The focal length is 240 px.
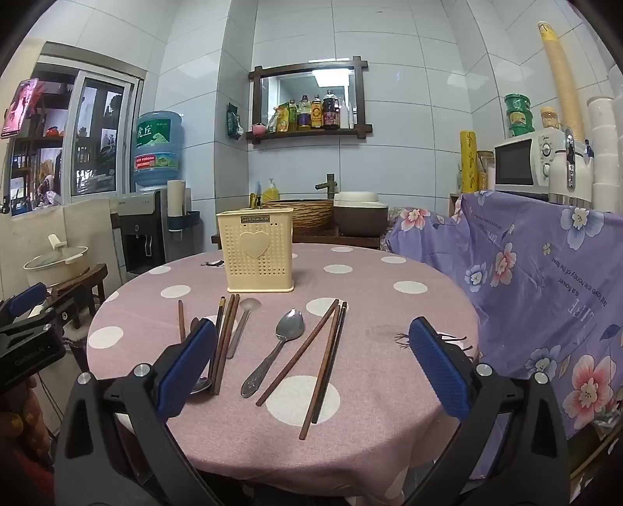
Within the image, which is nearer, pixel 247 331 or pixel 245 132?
pixel 247 331

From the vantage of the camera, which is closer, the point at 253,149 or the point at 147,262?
the point at 147,262

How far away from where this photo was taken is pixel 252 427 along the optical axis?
161mm

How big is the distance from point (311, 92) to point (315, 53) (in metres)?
0.317

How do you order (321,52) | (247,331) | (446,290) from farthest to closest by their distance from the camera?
(321,52), (446,290), (247,331)

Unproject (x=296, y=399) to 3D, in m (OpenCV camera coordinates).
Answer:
(-0.015, 0.143, 0.199)

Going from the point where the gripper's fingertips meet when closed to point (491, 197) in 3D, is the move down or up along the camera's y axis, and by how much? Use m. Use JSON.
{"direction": "up", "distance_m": 0.269}

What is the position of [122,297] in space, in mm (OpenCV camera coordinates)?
(-416, 101, 397)

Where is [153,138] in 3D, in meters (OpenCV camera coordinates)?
(-0.758, -0.540, 0.870)

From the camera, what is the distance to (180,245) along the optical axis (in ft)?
3.574

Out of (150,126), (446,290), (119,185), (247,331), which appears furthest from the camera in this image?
(119,185)

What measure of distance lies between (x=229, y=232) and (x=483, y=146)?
57.41 inches

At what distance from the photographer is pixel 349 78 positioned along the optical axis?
122.1 cm

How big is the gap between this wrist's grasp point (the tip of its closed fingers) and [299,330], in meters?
0.196

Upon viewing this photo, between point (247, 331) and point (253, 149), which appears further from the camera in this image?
point (253, 149)

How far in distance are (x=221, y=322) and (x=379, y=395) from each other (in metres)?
0.253

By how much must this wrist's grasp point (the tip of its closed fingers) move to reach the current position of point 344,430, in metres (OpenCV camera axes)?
(0.026, 0.115, 0.031)

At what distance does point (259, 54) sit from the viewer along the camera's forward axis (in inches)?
49.19

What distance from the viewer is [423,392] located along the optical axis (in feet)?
0.631

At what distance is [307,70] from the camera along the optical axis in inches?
47.95

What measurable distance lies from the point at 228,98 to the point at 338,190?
0.867m

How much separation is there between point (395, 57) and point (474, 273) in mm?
1394

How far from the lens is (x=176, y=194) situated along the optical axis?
926mm

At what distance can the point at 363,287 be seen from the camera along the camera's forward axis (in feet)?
1.560

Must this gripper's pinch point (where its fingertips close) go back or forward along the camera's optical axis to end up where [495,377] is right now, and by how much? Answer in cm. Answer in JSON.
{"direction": "back", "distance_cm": 7.4}

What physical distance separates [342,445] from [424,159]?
1.485 metres

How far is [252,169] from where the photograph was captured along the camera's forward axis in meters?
1.466
